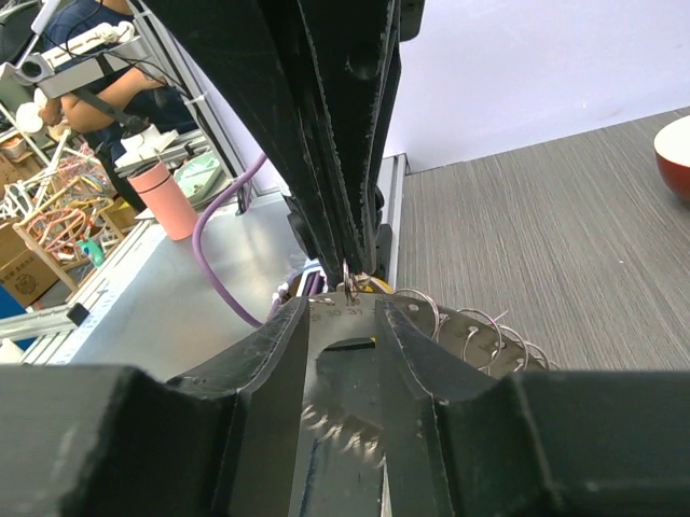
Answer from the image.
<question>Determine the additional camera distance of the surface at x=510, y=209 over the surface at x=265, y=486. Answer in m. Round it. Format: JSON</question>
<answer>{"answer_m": 0.42}</answer>
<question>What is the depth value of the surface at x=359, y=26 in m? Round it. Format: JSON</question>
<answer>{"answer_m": 0.08}</answer>
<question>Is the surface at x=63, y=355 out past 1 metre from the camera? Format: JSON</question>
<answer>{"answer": false}</answer>
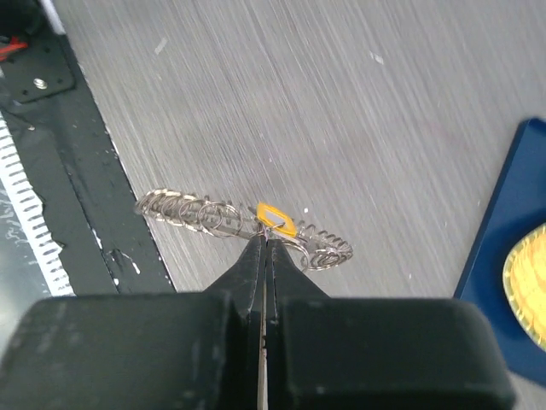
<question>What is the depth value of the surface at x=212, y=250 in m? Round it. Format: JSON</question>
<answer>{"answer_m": 0.41}</answer>
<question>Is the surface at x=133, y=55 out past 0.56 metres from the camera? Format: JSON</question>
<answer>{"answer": false}</answer>
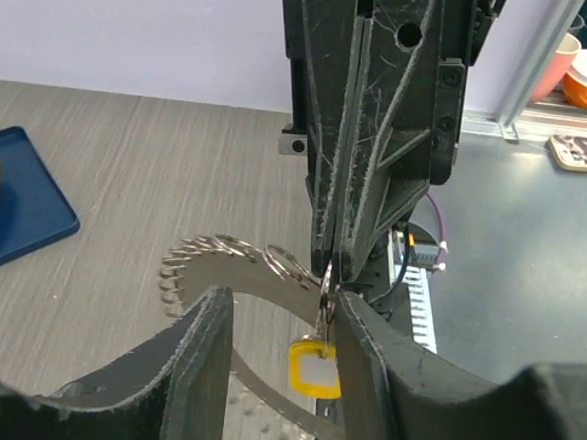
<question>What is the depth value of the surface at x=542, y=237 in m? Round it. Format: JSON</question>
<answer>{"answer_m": 0.63}</answer>
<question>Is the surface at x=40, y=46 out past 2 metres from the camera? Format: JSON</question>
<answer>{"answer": false}</answer>
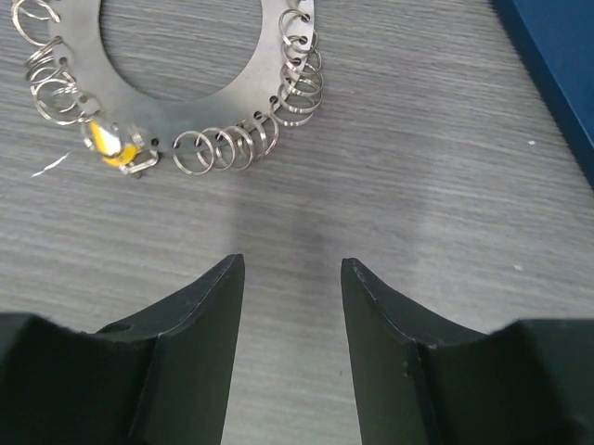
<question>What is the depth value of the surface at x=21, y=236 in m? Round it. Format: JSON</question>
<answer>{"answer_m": 0.20}</answer>
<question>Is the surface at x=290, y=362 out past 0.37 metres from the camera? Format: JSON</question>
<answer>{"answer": false}</answer>
